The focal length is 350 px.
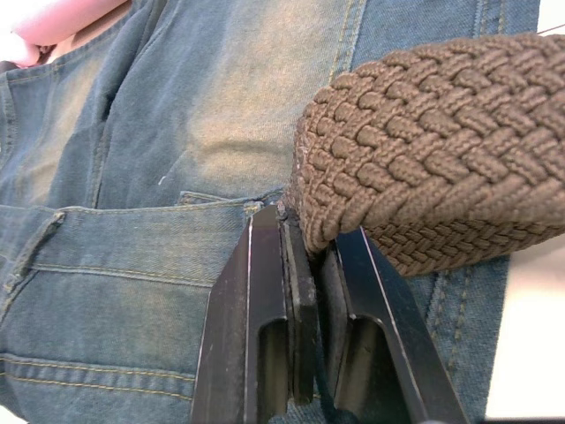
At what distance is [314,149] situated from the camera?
74 mm

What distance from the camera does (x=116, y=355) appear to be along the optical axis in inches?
5.74

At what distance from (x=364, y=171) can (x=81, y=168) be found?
0.849 ft

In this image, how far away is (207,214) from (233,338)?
11.7cm

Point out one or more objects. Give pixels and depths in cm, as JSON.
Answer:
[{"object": "belt", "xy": [423, 169], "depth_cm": 6.1}]

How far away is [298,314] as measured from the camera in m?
0.06

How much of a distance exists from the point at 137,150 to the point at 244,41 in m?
0.10

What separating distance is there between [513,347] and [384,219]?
0.07 m

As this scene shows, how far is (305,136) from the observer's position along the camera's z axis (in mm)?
78

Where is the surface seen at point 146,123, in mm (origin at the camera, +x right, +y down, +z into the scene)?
(-96, -61, 246)

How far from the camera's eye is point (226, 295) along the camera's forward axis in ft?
0.21

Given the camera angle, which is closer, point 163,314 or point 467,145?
point 467,145

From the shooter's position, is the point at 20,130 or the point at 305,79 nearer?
the point at 305,79

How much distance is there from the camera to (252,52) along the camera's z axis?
0.741 ft

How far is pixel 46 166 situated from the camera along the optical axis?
0.33 meters

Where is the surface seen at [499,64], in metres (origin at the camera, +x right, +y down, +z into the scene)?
(0.041, -0.027, 0.064)

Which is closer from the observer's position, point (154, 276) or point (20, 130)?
point (154, 276)

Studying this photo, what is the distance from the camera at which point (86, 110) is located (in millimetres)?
278
